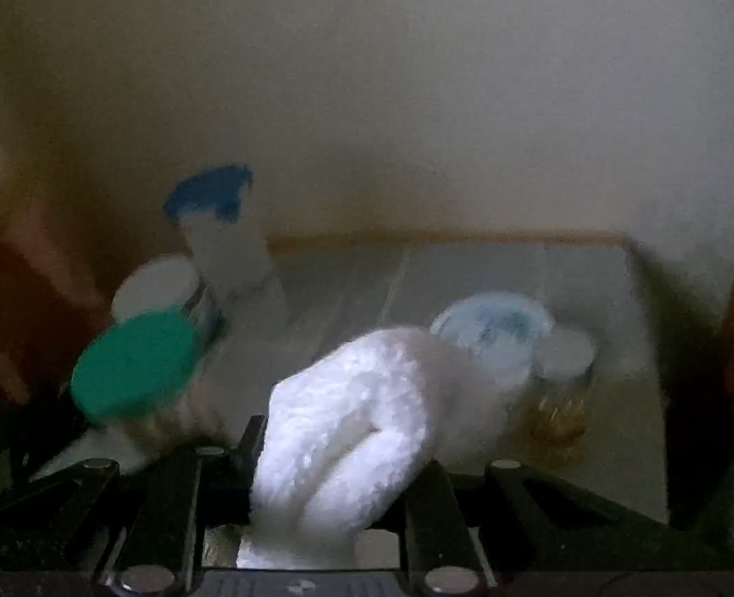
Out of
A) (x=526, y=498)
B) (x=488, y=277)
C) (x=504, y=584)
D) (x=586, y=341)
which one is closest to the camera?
(x=504, y=584)

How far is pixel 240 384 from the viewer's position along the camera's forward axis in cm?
47.0

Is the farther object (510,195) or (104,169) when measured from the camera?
(104,169)

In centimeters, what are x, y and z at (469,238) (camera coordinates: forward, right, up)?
(58.9, 11.9, 6.9)

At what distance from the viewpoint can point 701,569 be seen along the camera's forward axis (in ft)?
0.17

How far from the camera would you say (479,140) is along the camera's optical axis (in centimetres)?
51.2

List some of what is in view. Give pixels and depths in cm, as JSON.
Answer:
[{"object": "white cloth", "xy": [354, 424], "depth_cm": 8.9}]

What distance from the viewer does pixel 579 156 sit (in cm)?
48.7

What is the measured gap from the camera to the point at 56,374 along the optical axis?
1.897ft

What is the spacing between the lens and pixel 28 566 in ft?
0.16

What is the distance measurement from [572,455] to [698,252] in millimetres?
317

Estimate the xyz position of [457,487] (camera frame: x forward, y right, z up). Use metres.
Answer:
(0.088, 0.017, -0.034)

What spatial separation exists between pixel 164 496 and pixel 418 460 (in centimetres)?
4.2

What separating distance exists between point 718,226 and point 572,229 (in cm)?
17.6

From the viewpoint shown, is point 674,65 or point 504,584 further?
point 674,65

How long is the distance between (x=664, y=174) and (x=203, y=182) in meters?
0.47

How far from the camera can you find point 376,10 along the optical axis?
17.81 inches

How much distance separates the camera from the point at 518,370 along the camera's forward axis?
35.3cm
